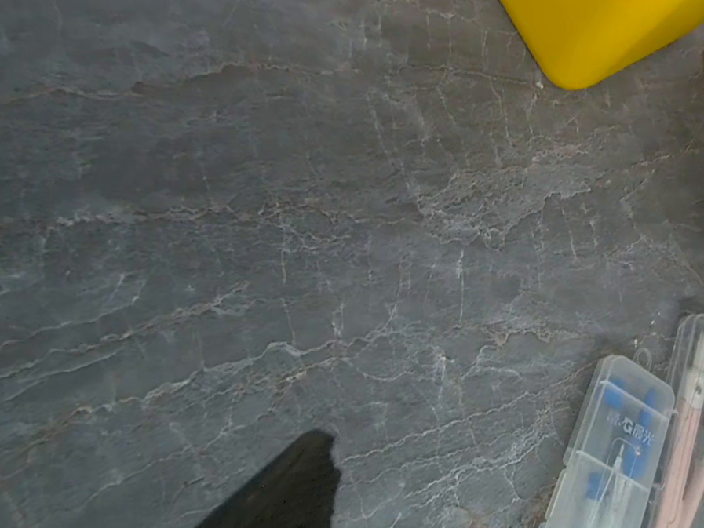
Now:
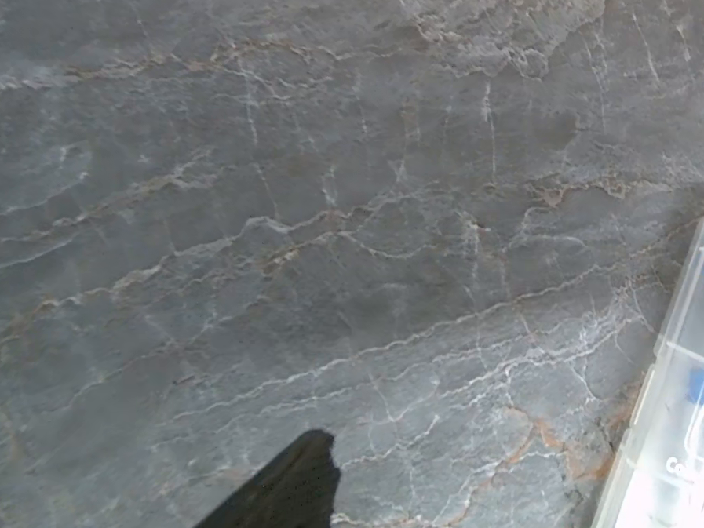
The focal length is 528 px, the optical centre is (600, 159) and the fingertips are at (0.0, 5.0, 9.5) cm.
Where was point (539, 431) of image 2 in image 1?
[476, 526]
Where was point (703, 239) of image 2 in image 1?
[603, 375]
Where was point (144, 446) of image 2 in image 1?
out of view
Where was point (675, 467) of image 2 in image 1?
out of view
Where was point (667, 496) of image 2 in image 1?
out of view
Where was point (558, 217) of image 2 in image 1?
[503, 354]
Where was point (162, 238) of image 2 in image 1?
[195, 356]
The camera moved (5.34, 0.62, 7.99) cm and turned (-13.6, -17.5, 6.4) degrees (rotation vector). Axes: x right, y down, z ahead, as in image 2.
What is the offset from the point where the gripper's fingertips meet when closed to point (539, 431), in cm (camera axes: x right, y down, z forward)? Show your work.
In image 1: (476, 526)
Lens distortion: small
With the camera's turn undone = (476, 526) rotated by (13.6, 17.5, -6.4) degrees = (675, 362)
Parallax in x = 675 - 539 = 136 px
Pixels from centre = 675 - 600 = 75 px
Depth = (focal length × move right - pixels from centre × move ahead) / parallax = (528 × 5.34 - 75 × 7.99) / 136 = (2819.52 - 599.25) / 136 = 2220.27 / 136 = 16.3 cm
Right of the camera ≈ -1.9 cm
Down from the camera ≈ 7.9 cm
Offset = (right, down, depth) - fingertips = (-1.9, 7.9, 16.3) - (0.0, 5.0, 9.5) = (-1.9, 2.9, 6.8) cm
Would closing now pinch that exact spot? no
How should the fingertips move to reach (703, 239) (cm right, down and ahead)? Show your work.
In image 1: (603, 375)
Lens distortion: small
With the camera's turn undone = (603, 375) rotated by (13.6, 17.5, -6.4) degrees = (782, 236)
Parallax in x = 782 - 703 = 79 px
Pixels from centre = 782 - 600 = 182 px
Depth = (focal length × move right - pixels from centre × move ahead) / parallax = (528 × 5.34 - 182 × 7.99) / 79 = (2819.52 - 1454.18) / 79 = 1365.34 / 79 = 17.3 cm
Right of the camera = (x - centre x) × depth / focal length = (703 - 600) × 17.3 / 528 = 3.4 cm
Down from the camera = (y - centre y) × depth / focal length = (239 - 159) × 17.3 / 528 = 2.6 cm
Offset = (right, down, depth) - fingertips = (3.4, 2.6, 17.3) - (0.0, 5.0, 9.5) = (3.4, -2.4, 7.8) cm
Would closing now pinch that exact spot? no
